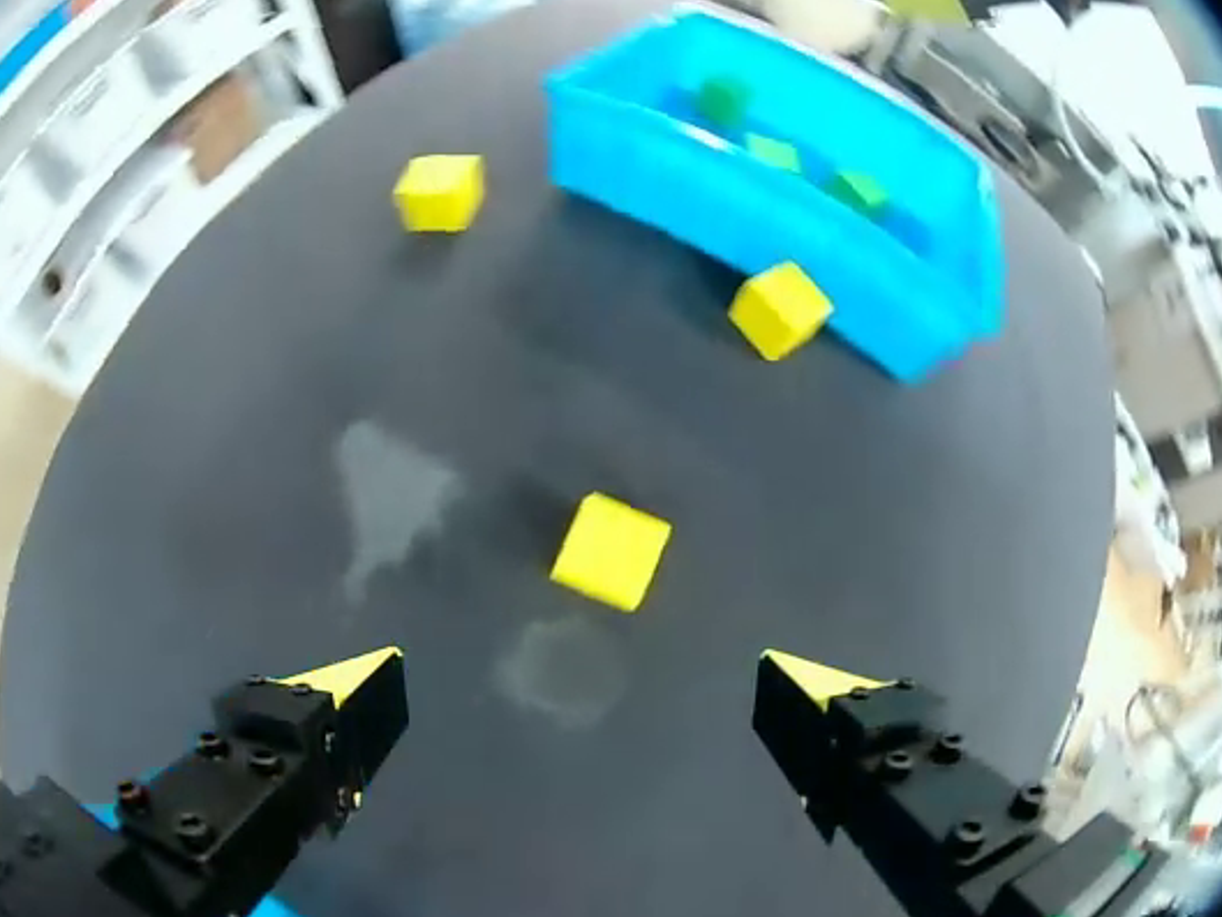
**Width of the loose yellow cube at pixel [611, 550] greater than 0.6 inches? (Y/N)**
Y

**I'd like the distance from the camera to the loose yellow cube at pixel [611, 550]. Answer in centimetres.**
15.9 centimetres

